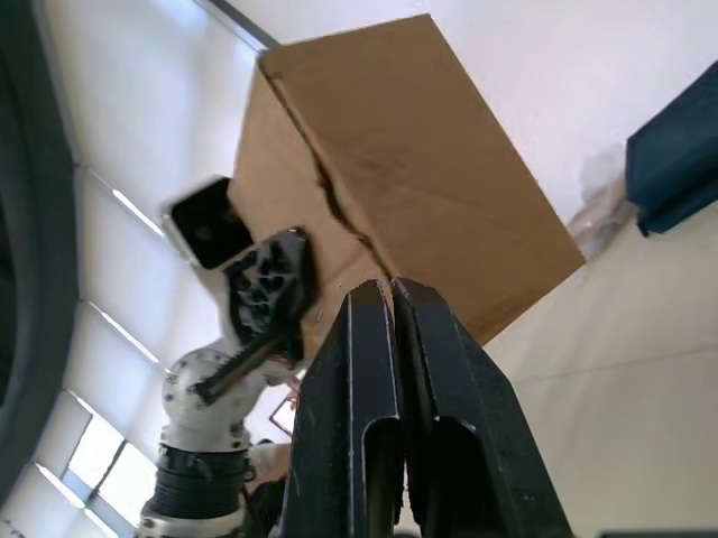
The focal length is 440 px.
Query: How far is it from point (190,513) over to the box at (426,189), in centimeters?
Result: I get 24.8 cm.
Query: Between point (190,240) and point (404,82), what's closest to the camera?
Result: It's point (404,82).
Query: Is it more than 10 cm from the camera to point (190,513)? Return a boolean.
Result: True
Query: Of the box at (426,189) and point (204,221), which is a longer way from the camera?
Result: I think point (204,221).
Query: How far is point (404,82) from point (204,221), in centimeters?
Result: Looks like 14.2 cm.
